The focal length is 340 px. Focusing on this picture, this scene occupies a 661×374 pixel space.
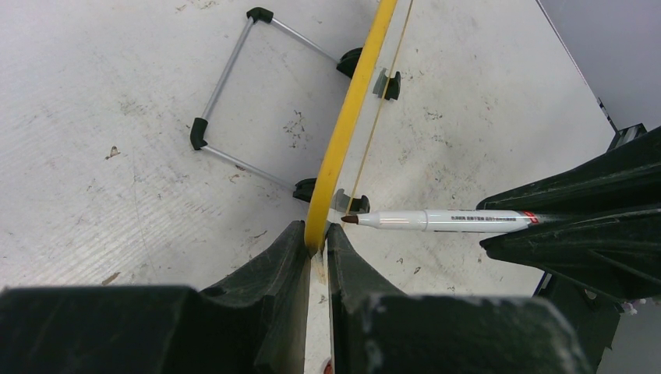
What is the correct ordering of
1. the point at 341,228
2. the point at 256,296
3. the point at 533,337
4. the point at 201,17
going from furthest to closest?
the point at 201,17 → the point at 341,228 → the point at 256,296 → the point at 533,337

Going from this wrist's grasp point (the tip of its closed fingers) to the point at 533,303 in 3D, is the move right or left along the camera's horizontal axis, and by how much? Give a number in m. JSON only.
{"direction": "right", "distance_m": 0.026}

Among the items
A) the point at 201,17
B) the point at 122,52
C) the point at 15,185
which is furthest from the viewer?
the point at 201,17

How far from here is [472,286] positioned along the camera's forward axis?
1.280ft

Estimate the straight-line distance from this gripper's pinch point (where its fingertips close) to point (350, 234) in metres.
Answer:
0.184

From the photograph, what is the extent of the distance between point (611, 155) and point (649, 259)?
0.048 m

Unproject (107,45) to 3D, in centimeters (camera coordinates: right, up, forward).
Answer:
(-17.3, 11.4, 26.0)

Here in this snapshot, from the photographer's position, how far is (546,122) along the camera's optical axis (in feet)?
1.685

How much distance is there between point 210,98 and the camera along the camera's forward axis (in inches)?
11.40

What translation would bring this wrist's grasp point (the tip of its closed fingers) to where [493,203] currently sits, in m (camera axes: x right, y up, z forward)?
(0.082, 0.011, 0.007)

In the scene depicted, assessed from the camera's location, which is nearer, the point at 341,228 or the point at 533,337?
the point at 533,337

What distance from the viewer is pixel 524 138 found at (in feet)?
1.584

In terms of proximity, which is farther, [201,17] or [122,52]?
[201,17]

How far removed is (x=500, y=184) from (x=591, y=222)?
1.071 ft

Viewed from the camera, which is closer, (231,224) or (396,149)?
(231,224)

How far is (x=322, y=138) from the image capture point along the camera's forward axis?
333mm

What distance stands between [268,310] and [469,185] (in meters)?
0.396

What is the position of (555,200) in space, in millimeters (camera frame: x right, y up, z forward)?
(100, -4, 147)

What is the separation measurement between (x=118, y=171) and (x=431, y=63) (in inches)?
14.32

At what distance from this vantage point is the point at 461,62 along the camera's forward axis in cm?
44.6

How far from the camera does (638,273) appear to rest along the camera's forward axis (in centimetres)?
14.5

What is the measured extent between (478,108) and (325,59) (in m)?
0.228

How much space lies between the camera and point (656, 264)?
144 millimetres

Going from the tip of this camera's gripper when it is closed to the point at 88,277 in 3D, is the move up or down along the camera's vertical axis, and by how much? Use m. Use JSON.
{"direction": "down", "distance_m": 0.043}

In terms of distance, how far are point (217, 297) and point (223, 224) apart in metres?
0.219

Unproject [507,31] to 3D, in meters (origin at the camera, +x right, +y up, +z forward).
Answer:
(0.273, 0.243, 0.508)

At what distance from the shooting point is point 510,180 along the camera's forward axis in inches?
17.80
